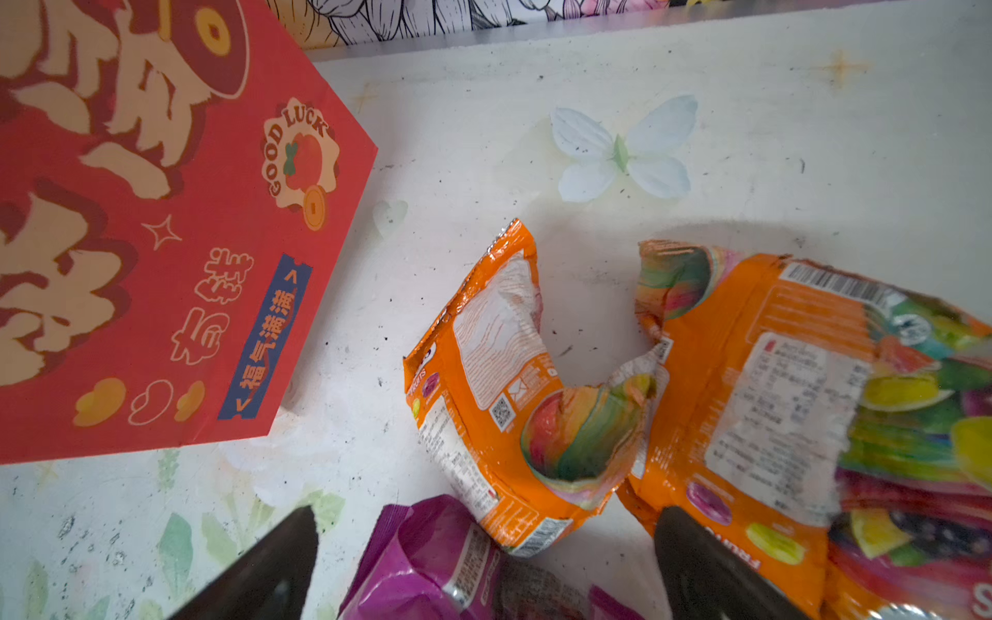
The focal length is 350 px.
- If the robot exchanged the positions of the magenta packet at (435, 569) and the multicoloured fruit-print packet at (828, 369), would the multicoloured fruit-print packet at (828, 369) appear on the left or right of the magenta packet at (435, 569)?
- Left
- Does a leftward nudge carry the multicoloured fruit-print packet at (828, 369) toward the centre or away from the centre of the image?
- Toward the centre
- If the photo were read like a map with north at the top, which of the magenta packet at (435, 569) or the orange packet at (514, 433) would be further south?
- The magenta packet
